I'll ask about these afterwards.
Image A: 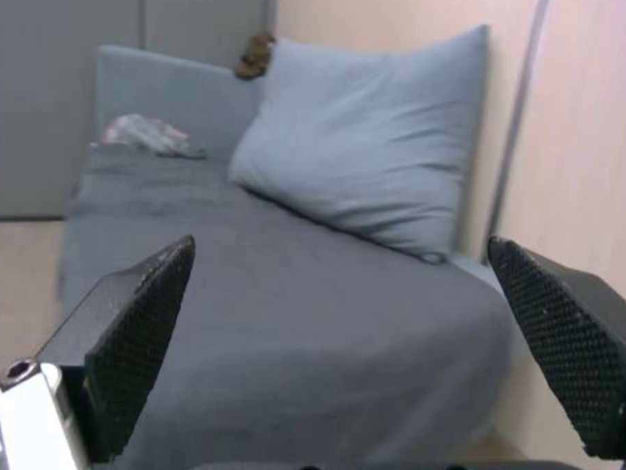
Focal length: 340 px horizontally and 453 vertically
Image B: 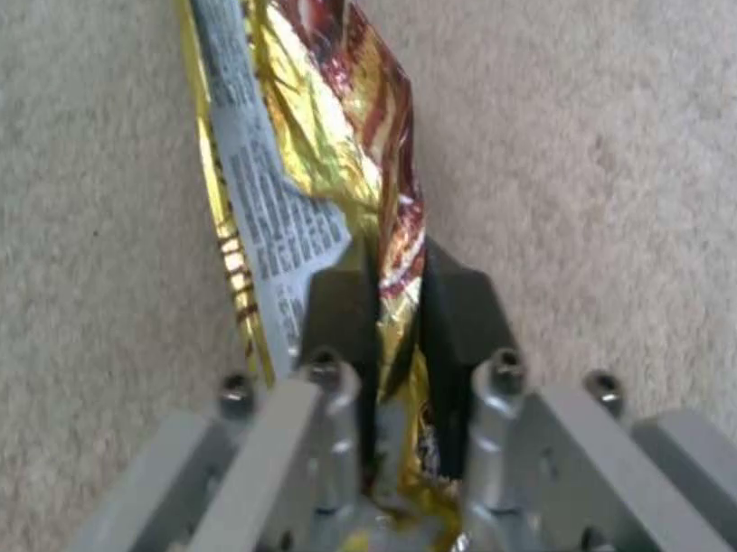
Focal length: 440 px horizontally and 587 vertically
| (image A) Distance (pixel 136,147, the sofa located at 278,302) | 93.9 centimetres |
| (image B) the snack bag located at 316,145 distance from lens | 12.6 centimetres |
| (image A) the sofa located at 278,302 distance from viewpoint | 48.3 centimetres |
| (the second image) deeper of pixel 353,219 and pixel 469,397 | pixel 353,219 |
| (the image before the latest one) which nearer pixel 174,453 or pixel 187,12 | pixel 174,453 |
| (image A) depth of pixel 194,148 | 128.5 centimetres |
